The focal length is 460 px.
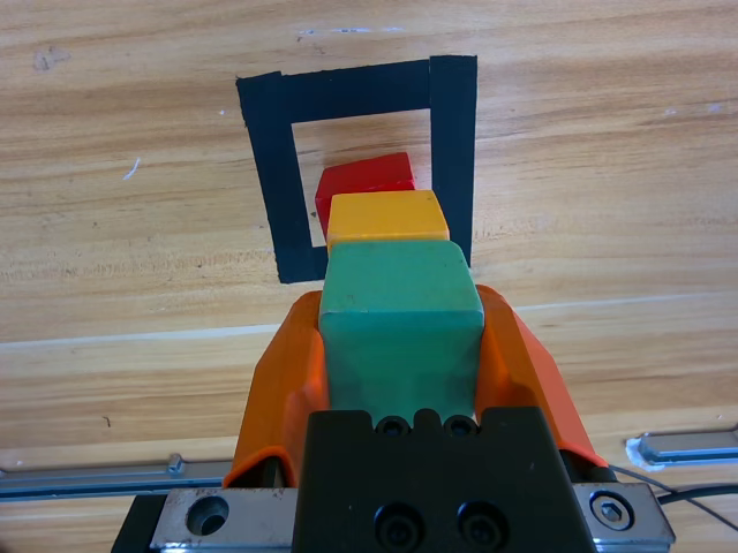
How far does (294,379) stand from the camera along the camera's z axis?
10.0 cm

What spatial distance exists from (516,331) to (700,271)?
19.3cm

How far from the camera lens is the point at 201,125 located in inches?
8.01

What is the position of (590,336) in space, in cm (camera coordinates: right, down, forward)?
(13.1, 3.3, 26.5)

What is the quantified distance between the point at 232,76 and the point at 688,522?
1.493 feet

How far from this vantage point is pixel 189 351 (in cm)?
27.1

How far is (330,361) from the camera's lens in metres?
0.12

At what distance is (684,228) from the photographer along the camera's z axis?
22.9 cm

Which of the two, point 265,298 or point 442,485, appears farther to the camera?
point 265,298

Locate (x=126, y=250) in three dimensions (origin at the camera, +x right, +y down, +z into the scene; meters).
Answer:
(-0.126, -0.015, 0.236)

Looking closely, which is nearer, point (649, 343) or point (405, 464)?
point (405, 464)

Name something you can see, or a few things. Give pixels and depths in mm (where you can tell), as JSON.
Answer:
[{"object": "green cube", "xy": [399, 328], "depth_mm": 113}, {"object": "black tape square", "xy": [454, 149], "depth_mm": 208}, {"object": "yellow cube", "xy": [386, 217], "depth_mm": 150}, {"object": "red cube", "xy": [364, 184]}]

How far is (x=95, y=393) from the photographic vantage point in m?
0.29

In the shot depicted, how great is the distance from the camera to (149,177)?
216mm

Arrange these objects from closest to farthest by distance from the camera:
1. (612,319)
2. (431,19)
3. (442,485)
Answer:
1. (442,485)
2. (431,19)
3. (612,319)

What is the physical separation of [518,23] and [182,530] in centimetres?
20.3

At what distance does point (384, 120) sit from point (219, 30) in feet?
0.25

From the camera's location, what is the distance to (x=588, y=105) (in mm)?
198
